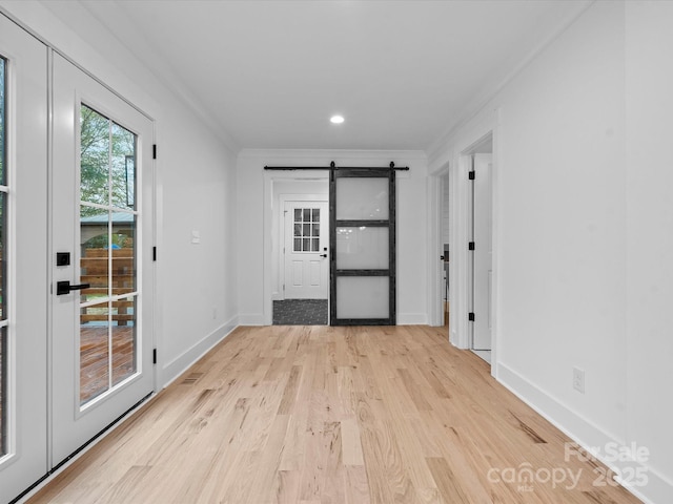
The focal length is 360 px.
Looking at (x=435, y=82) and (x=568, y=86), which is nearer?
(x=568, y=86)

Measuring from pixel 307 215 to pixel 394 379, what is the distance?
5232 millimetres

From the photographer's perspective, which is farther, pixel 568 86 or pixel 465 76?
pixel 465 76

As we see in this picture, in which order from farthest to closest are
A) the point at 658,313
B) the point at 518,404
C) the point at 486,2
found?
the point at 518,404 > the point at 486,2 > the point at 658,313

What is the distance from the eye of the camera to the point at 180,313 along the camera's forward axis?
3.07 m

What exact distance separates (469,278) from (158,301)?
9.55 ft

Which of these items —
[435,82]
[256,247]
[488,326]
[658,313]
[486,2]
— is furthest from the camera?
[256,247]

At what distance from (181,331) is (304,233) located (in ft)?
15.8

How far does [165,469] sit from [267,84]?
8.91 feet

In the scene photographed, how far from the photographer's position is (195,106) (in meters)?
3.29

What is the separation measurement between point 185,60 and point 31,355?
83.0 inches

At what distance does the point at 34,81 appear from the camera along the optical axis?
61.8 inches

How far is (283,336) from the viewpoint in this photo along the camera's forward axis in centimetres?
442

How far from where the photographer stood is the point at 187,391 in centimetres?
268

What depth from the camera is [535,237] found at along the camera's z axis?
7.84ft

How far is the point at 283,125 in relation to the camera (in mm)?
3949

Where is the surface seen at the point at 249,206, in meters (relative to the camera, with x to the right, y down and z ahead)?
(-1.20, -0.63, 5.01)

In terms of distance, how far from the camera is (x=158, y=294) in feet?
8.68

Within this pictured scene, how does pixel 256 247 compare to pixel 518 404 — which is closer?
pixel 518 404

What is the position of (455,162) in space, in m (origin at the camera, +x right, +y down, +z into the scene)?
(1.27, -0.95, 3.85)

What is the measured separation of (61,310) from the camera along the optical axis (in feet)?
5.67

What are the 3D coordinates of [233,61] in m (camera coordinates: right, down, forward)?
(-0.74, -1.37, 2.61)

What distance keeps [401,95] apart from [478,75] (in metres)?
0.65
